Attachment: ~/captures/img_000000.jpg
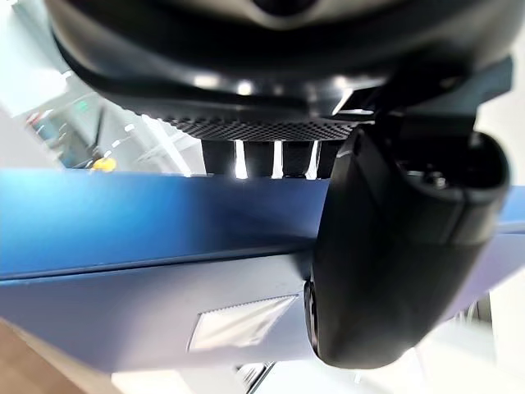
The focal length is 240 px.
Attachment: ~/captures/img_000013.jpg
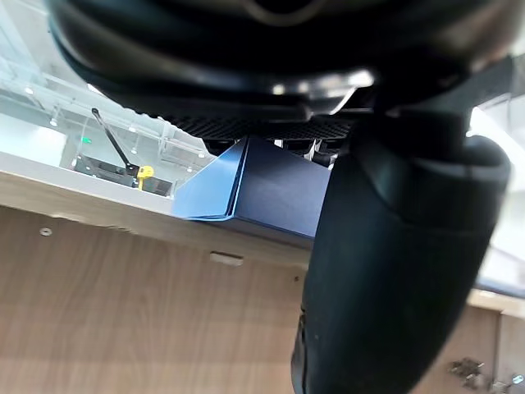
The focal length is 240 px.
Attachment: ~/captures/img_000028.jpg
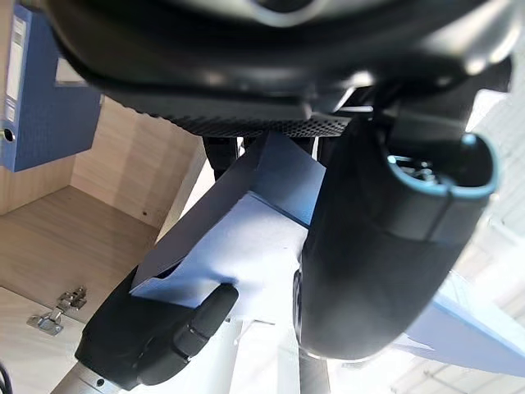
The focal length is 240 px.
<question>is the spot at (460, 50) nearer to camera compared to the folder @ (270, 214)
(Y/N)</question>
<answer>Y</answer>
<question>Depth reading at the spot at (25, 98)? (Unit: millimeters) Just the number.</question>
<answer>400</answer>
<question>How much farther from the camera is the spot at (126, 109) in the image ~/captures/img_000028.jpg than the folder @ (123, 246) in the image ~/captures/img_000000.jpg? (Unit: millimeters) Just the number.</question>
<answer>515</answer>
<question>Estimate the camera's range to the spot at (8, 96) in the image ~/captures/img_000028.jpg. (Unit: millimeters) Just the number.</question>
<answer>401</answer>
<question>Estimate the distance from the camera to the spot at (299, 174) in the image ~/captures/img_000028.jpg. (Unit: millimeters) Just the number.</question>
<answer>92</answer>
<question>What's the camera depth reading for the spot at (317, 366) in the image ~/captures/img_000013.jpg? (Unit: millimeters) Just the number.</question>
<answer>66</answer>
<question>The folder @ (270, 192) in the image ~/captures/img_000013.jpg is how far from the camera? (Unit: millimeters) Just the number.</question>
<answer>87</answer>
